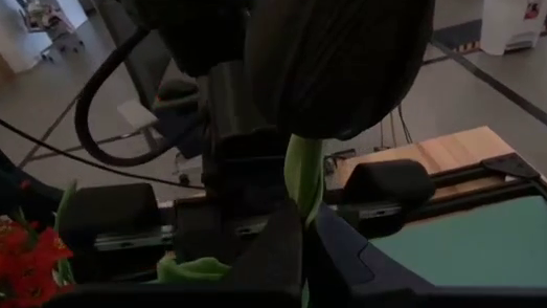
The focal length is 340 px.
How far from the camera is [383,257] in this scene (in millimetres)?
68

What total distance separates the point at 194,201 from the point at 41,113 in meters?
4.10

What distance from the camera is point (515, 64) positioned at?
2.35m

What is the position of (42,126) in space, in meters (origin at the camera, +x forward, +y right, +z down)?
(3.238, -2.232, -0.267)

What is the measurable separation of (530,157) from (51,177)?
3092 millimetres

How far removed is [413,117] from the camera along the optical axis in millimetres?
2135

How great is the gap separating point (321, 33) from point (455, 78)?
2.67 m

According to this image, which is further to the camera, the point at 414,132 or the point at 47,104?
the point at 47,104

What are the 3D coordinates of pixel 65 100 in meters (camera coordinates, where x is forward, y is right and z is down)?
(3.619, -2.242, -0.579)

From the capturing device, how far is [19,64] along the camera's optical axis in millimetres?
4724

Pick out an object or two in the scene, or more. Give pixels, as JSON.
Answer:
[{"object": "stem", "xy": [301, 179]}]

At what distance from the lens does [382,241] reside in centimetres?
51.4

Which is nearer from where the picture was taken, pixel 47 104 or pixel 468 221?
pixel 468 221

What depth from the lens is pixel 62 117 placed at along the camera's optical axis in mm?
3281

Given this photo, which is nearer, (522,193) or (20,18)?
(522,193)

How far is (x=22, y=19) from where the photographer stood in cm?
469.0

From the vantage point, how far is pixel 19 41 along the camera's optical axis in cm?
462.6

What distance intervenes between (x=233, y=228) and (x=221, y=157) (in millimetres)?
35
